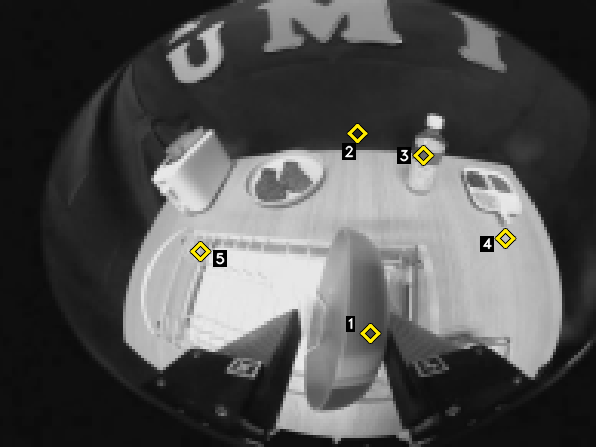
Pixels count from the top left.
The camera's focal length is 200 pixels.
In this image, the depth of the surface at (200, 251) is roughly 40 centimeters.
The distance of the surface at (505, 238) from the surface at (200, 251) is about 63 centimeters.
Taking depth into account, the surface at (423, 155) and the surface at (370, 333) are 33 centimeters apart.
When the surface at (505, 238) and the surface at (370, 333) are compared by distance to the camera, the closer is the surface at (370, 333).
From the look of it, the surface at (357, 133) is 51 centimeters from the camera.
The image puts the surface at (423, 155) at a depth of 28 centimeters.
